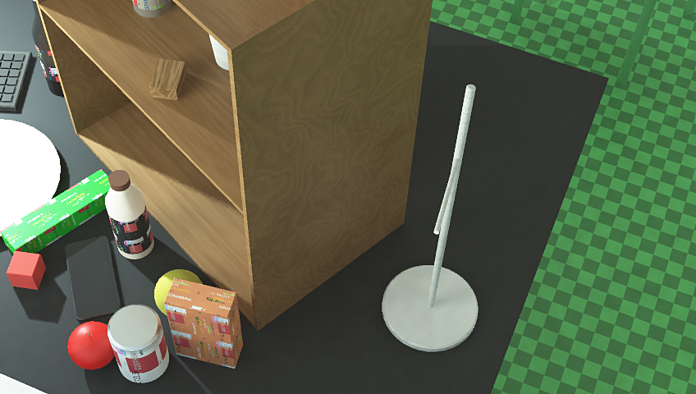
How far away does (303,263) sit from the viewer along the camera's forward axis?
1515mm

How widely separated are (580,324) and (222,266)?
3.996 ft

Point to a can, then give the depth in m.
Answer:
(139, 343), 1.421 m

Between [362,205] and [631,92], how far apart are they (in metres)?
1.688

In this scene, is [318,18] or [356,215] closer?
[318,18]

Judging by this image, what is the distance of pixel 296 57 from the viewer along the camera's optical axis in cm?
115.2

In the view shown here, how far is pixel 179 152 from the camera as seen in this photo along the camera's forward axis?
5.718 ft

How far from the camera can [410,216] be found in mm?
1689

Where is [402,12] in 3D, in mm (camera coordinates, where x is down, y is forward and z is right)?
(-222, 1248, 66)

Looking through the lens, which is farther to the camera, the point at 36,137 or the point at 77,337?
the point at 36,137

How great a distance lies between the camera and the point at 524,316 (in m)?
2.548

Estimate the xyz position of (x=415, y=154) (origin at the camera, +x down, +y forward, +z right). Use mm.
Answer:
(-72, 1763, 115)

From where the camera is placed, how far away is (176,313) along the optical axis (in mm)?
1423

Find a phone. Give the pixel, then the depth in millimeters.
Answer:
[92,278], 1596 millimeters

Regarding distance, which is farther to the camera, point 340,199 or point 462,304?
point 462,304

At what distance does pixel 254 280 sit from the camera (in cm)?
144.2

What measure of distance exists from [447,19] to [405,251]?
1.622 meters

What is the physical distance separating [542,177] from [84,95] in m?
0.777

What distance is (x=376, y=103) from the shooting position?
4.430ft
